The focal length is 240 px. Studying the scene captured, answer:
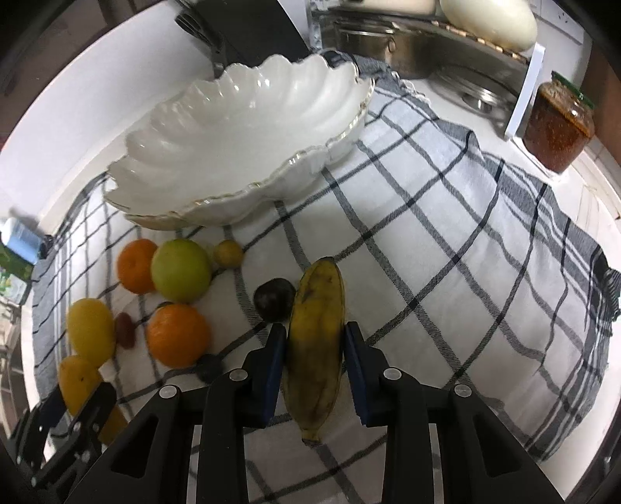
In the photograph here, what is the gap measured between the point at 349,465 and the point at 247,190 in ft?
0.605

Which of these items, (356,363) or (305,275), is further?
(305,275)

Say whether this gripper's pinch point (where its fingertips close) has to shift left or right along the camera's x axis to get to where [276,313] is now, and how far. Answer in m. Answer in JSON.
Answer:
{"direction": "left", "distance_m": 0.025}

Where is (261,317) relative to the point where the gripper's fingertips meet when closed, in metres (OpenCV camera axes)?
(-0.036, -0.003, 0.025)

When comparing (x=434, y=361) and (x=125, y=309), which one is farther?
(x=125, y=309)

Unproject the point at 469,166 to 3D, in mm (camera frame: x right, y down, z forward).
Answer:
(157, -101, 191)

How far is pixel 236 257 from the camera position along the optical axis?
0.558ft

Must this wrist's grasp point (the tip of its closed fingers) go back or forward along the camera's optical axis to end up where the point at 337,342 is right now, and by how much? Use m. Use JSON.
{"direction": "back", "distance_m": 0.022}

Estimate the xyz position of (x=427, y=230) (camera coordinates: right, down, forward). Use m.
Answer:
(0.092, -0.029, 0.177)

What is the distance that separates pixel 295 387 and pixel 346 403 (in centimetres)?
5.1

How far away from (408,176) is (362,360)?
181mm

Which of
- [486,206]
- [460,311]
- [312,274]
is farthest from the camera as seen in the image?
[486,206]

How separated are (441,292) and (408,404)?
11.8 cm

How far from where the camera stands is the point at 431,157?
204 mm

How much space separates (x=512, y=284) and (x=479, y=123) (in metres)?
0.260

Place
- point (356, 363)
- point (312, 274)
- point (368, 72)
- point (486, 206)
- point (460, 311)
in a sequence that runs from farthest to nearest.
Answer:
1. point (368, 72)
2. point (486, 206)
3. point (460, 311)
4. point (312, 274)
5. point (356, 363)

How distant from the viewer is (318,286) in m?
0.117

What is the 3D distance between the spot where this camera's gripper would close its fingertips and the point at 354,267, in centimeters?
6.2

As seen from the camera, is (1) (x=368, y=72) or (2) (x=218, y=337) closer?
(2) (x=218, y=337)

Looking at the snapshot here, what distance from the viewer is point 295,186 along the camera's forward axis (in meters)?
0.156

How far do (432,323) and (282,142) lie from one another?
22.3 cm

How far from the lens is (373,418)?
0.062m

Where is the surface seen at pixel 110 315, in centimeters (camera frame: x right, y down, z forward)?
(-19.0, 4.5, 16.0)

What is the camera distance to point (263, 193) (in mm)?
142

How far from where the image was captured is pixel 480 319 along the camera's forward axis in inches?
5.61

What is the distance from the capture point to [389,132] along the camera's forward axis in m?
0.226

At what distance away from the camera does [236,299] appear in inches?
6.71
